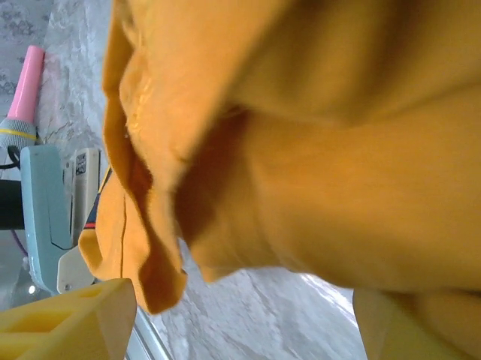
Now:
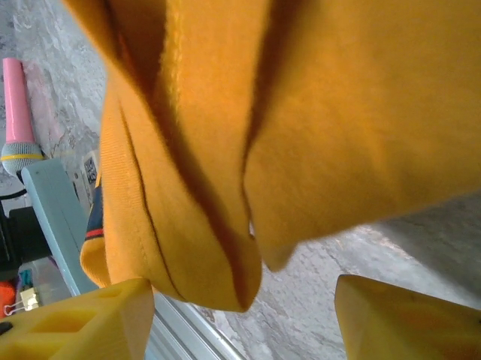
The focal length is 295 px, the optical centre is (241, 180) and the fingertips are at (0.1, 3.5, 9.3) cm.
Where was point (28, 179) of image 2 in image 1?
[26, 158]
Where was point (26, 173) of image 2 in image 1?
[26, 153]
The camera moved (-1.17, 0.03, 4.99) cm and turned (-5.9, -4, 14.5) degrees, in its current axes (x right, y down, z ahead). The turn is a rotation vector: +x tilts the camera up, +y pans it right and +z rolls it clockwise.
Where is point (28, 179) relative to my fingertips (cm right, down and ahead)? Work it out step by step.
Match in image 1: (26, 158)
Lens distortion: small
Without the rotation = (26, 158) rotated by (5.9, 4, -14.5) degrees = (53, 179)
Shift in x = 53 - 28 = 25 px
Pixels from centre = 53 - 241 = -188 px
Depth = (focal length · move right - pixels from centre · move ahead) / shift = (295 · (-1.17) - (-188) · 4.99) / 25 = (-345.15 - (-938.12)) / 25 = 592.97 / 25 = 23.7 cm
Right of the camera ≈ -17.3 cm
Down from the camera ≈ -0.1 cm
From the fingertips = (right, down, depth) - fingertips = (-17.3, -0.1, 23.7) - (0.1, 3.5, 9.3) = (-17.4, -3.6, 14.4) cm
If I closed now, would that point be between the fingertips? no
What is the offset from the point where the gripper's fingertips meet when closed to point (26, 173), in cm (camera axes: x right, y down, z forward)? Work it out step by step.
Match in image 1: (26, 153)
Lens distortion: small
Without the rotation = (26, 153) rotated by (5.9, 4, -14.5) degrees = (51, 175)
Shift in x = 51 - 26 = 25 px
Pixels from centre = 51 - 241 = -190 px
Depth = (focal length · move right - pixels from centre · move ahead) / shift = (295 · (-1.17) - (-190) · 4.99) / 25 = (-345.15 - (-948.1)) / 25 = 602.95 / 25 = 24.1 cm
Right of the camera ≈ -17.8 cm
Down from the camera ≈ -0.6 cm
From the fingertips = (right, down, depth) - fingertips = (-17.8, -0.6, 24.1) - (0.1, 3.5, 9.3) = (-17.9, -4.1, 14.8) cm
If I closed now, would that point be between the fingertips? no
